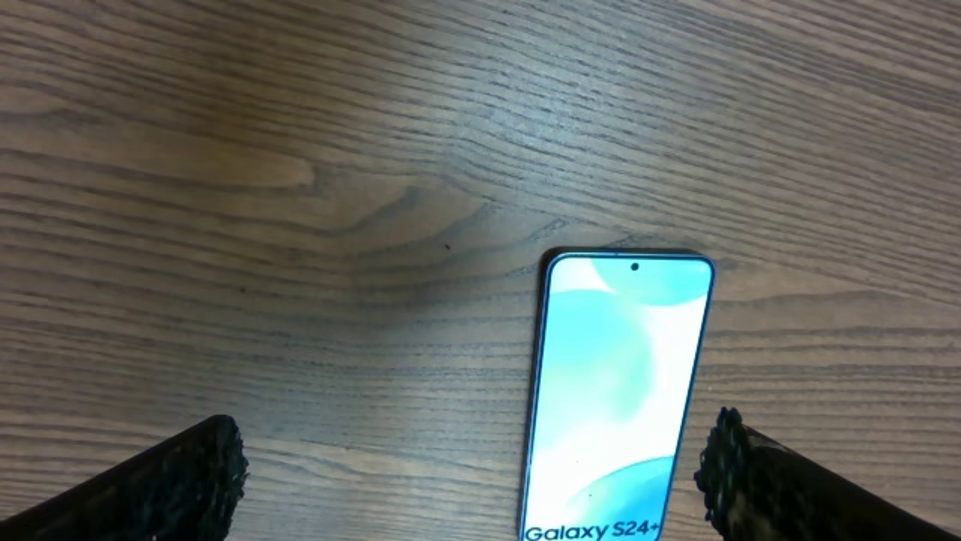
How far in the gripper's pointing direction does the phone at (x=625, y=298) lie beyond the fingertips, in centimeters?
11.0 cm.
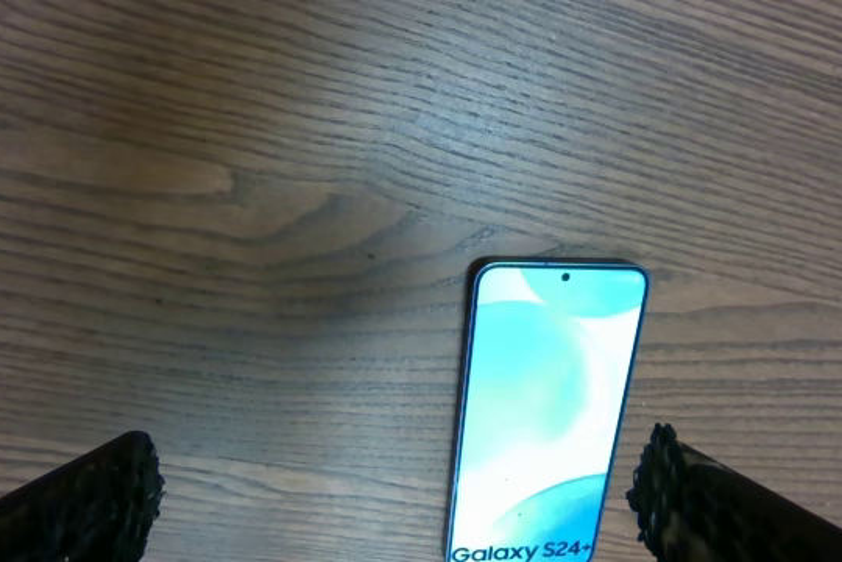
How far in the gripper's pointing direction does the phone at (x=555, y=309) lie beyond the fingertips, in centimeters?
11.0 cm.
